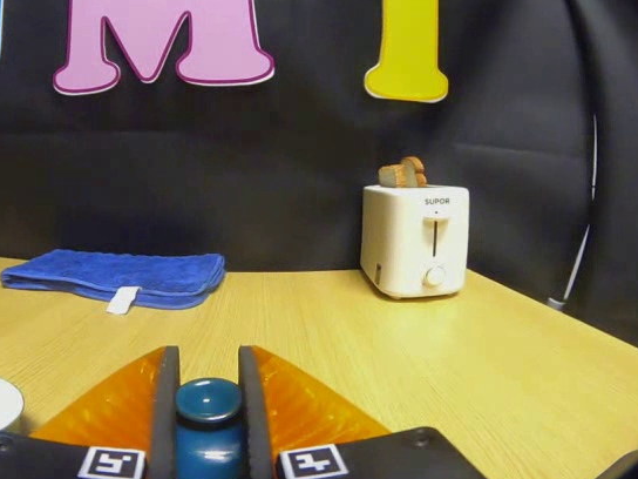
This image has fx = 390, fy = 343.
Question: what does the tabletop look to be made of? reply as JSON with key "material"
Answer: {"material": "wood"}

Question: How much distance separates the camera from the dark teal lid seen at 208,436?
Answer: approximately 0.100 metres

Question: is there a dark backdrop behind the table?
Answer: yes, there is

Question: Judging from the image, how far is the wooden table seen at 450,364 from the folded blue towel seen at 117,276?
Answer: approximately 0.498 metres

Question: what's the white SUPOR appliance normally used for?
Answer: toasting bread

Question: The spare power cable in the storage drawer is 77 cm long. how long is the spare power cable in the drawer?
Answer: 77 cm

